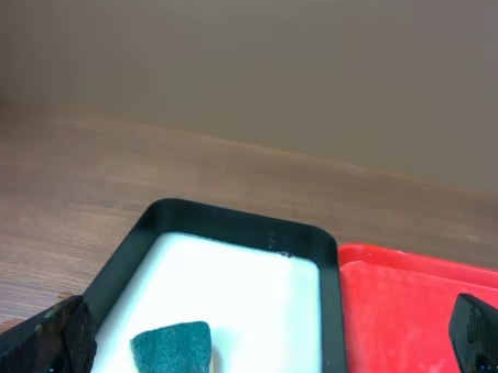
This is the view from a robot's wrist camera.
Of the small black-rimmed tray seen at (231, 269) and the green sponge seen at (173, 347), the one with less distance to the fingertips is the green sponge.
